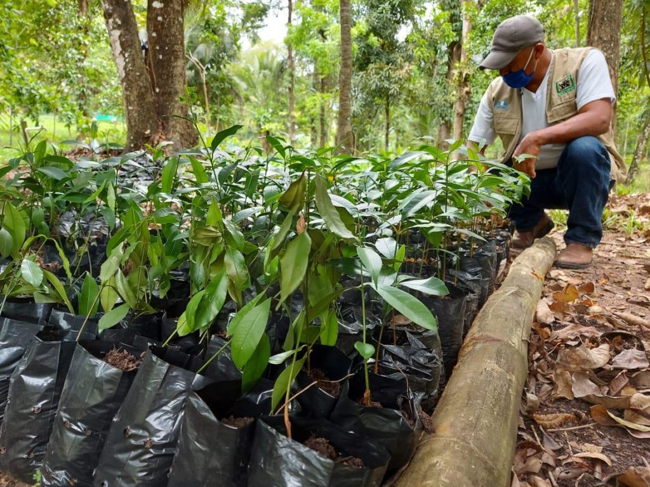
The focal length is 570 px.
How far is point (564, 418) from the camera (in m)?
1.262
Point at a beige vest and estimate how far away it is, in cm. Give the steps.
Position in the image: (553, 106)
Endpoints: (488, 86), (610, 125)
Size in pixels = √((610 - 488)² + (125 - 86)²) = 128 px
Real size ≈ 45.4 cm
Depth = focal length × real size / size in pixels = 570 × 45.4 / 128 = 202.2 cm
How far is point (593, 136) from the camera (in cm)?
193.2
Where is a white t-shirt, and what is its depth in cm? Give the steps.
Position in the image: (537, 106)
Endpoints: (479, 142), (609, 75)
Size in pixels = √((609 - 479)² + (142 - 75)²) = 146 px
Real size ≈ 53.3 cm
Depth = focal length × real size / size in pixels = 570 × 53.3 / 146 = 208.1 cm
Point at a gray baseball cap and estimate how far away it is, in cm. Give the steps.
Position in the image: (512, 40)
Endpoints: (480, 68), (536, 19)
Size in pixels = √((536 - 480)² + (68 - 19)²) = 74 px
Real size ≈ 25.0 cm
Depth = focal length × real size / size in pixels = 570 × 25.0 / 74 = 192.6 cm
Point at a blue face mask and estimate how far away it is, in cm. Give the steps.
Position in the image: (520, 75)
Endpoints: (510, 86), (539, 59)
Size in pixels = √((539 - 510)² + (86 - 59)²) = 40 px
Real size ≈ 14.0 cm
Depth = focal length × real size / size in pixels = 570 × 14.0 / 40 = 199.5 cm
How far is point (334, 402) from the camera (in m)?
1.019
